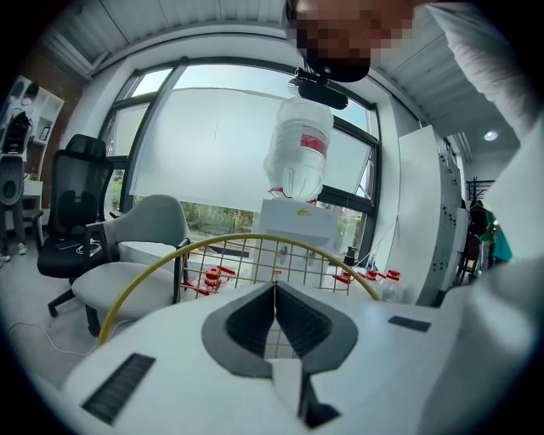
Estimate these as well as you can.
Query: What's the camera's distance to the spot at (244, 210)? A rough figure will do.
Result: 108 cm
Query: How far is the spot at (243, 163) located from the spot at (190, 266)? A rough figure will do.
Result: 88 cm
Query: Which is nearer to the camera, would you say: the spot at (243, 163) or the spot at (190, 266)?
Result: the spot at (190, 266)
